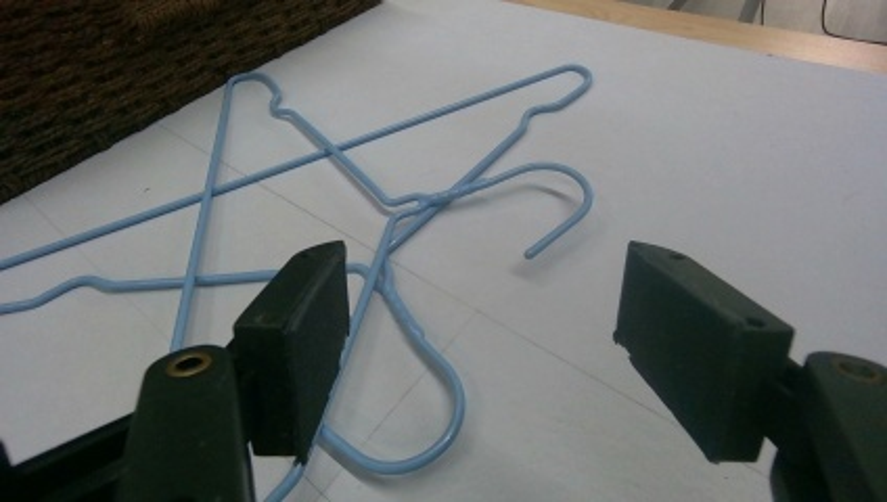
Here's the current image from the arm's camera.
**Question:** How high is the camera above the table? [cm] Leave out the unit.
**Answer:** 16.8

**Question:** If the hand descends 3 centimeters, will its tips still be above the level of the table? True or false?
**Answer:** true

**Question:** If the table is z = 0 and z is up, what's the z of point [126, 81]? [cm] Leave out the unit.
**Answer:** 3.4

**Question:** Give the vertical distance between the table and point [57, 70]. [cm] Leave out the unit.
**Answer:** 5.4

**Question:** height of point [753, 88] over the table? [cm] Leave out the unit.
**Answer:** 0.0

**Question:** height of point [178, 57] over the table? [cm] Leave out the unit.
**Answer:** 3.4

